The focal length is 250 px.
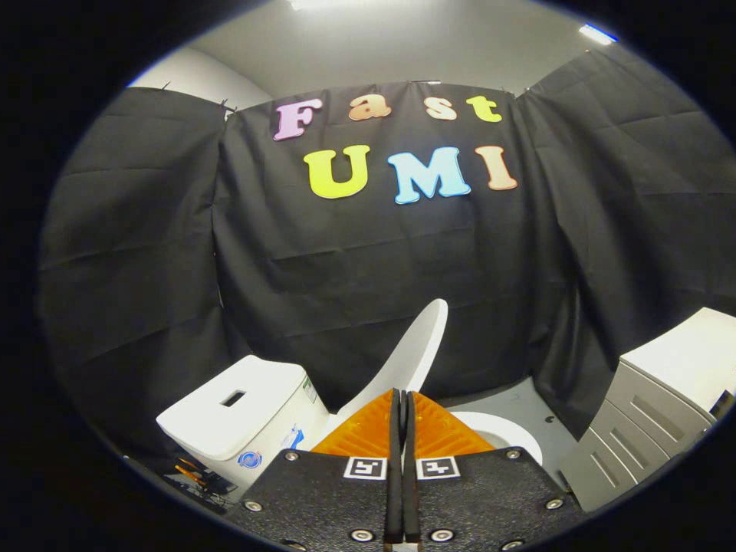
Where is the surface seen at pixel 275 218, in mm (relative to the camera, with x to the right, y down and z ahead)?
(-451, -317, 1127)

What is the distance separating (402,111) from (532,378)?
1838 mm

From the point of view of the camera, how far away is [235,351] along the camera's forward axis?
102.0 cm

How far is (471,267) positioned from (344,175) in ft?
2.553

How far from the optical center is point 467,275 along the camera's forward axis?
1.067 meters

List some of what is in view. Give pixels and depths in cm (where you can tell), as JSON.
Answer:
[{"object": "white cistern", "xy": [239, 411], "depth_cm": 33.8}, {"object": "toilet lid", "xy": [412, 353]}, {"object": "grey cabinet", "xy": [645, 417]}, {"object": "black cloth wall", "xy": [369, 254], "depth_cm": 110.6}, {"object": "white toilet seat", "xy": [504, 429]}]

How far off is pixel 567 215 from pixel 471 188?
482 millimetres

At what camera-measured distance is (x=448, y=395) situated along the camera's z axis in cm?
110.6

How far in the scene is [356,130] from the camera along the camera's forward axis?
1129mm

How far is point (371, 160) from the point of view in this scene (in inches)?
43.98

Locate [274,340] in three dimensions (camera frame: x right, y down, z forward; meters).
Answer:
(-0.464, 0.344, 1.124)

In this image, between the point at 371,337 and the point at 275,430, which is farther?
the point at 371,337

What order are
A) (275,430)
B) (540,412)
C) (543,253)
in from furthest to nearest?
1. (543,253)
2. (540,412)
3. (275,430)

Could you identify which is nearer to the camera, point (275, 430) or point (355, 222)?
point (275, 430)

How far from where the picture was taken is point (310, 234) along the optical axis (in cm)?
111.9

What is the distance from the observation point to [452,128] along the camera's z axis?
107.1cm

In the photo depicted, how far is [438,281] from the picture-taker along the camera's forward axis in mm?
1080

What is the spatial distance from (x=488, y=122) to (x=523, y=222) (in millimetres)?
722
